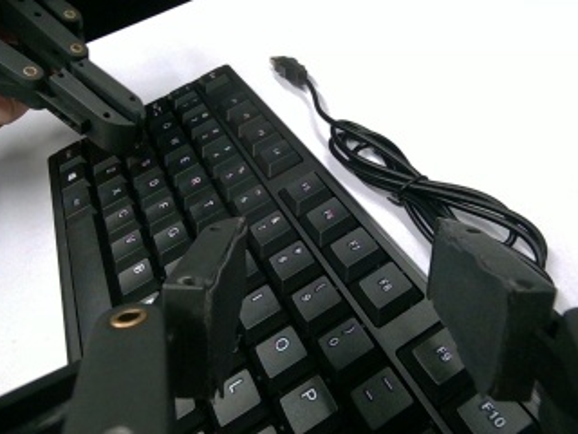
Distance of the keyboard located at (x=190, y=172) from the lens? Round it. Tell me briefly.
Around 8 inches.
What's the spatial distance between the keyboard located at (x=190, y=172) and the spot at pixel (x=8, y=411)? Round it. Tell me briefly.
Just about 6 inches.
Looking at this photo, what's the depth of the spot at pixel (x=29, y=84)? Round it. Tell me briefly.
7 inches.
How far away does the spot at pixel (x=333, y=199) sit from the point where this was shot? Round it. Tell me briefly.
About 6 inches.
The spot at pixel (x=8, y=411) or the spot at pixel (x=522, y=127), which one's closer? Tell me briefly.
the spot at pixel (x=8, y=411)
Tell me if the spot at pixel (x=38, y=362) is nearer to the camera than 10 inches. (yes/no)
Yes.
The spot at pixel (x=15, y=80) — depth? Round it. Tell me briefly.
It's 7 inches away.
